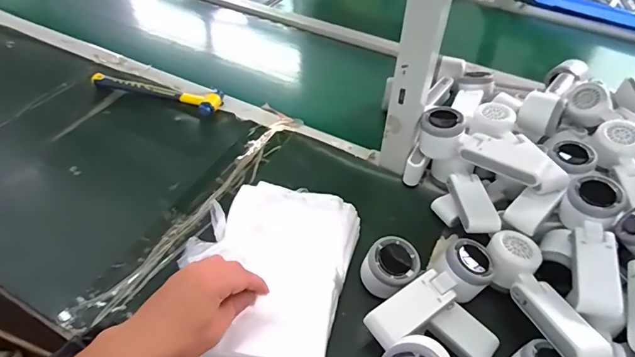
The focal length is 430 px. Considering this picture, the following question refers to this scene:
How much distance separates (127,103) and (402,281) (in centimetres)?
57.4

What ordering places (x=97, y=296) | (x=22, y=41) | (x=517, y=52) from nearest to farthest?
(x=97, y=296) < (x=22, y=41) < (x=517, y=52)

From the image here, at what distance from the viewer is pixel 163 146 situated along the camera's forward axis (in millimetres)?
689

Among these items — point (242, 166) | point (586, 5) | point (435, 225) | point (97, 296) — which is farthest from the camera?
point (586, 5)

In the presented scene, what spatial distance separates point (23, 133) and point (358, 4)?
98.6cm

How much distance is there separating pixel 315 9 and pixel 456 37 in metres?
0.489

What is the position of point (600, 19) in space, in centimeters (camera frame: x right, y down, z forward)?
(67.1, -37.6, 101.8)

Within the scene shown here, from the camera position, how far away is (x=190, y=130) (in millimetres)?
717

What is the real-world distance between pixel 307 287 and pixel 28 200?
0.434 metres

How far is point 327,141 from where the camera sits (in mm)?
699

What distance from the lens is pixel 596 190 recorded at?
1.637 feet

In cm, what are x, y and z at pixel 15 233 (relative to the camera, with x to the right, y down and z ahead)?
(-40.9, 7.4, 58.2)

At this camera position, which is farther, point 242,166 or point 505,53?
point 505,53

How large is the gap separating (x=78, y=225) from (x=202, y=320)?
331mm

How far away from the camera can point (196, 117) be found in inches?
28.87

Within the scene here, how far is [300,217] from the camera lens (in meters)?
0.526

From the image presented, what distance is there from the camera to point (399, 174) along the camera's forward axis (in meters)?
0.631

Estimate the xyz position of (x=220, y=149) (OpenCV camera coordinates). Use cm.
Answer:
(-15.4, -4.6, 68.5)

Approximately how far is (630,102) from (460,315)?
0.493m

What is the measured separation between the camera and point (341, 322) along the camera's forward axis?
19.25 inches

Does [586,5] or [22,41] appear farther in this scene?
[586,5]

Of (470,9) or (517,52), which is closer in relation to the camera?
(470,9)

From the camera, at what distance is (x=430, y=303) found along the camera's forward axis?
451 mm
